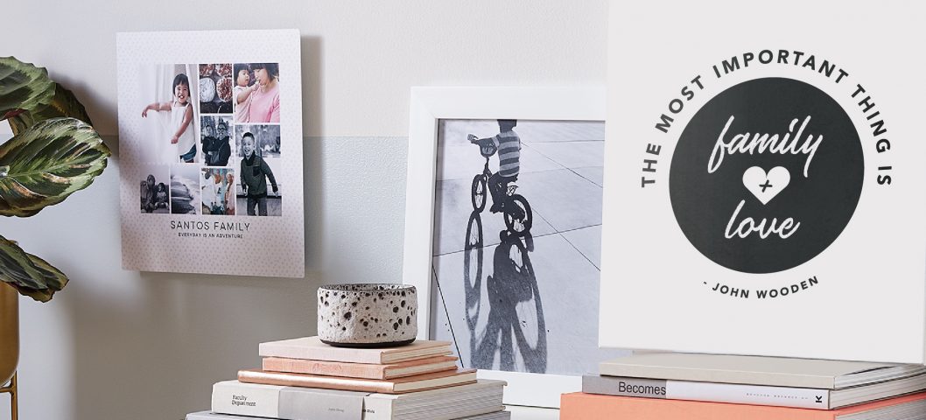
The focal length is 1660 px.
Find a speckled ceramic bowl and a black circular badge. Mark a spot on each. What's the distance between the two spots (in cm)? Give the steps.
Speckled ceramic bowl: pixel (368, 315), depth: about 154.3 cm
Black circular badge: pixel (767, 176), depth: about 146.5 cm
Gap across the image: about 37.9 cm
Depth gap = 154.3 - 146.5 = 7.8 cm
Straight-line distance = sqrt(gap across the image^2 + depth gap^2) = sqrt(37.9^2 + 7.8^2) = 38.7 cm
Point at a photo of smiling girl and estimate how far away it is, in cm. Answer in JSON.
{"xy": [171, 115], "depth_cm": 192.3}
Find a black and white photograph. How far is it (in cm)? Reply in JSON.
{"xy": [519, 243], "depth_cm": 175.6}
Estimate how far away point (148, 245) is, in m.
1.949
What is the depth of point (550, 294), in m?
1.744
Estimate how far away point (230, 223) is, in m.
1.902
